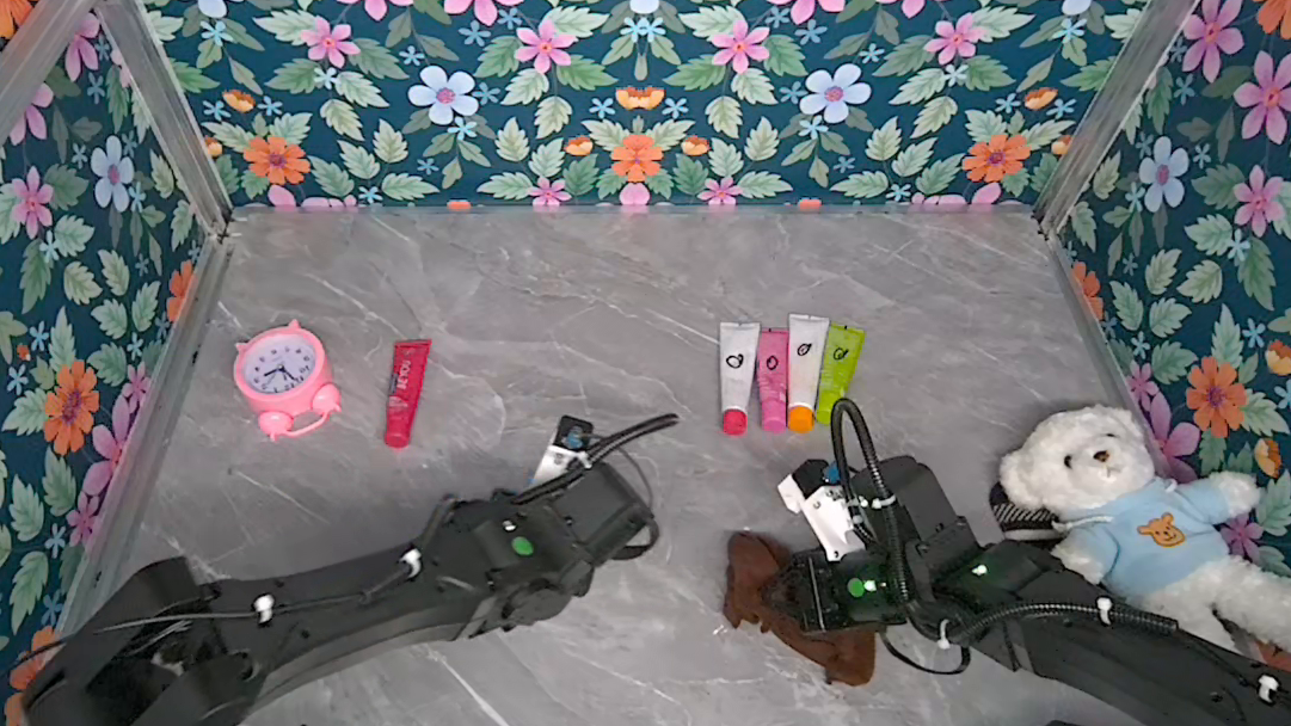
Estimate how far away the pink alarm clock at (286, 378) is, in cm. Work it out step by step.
Opposite edges: (243, 400), (329, 357)
True size ≈ 10.7 cm
Size in pixels = √((329 - 243)² + (400 - 357)²) = 96 px
Focal length ≈ 870 px
Distance from the camera = focal length × true size / size in pixels = 870 × 10.7 / 96 = 97.0 cm
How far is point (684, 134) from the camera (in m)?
1.168
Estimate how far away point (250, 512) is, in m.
0.952
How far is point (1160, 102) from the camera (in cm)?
104.4
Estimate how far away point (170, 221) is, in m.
1.166
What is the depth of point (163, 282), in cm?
113.4
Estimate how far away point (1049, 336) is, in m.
1.088
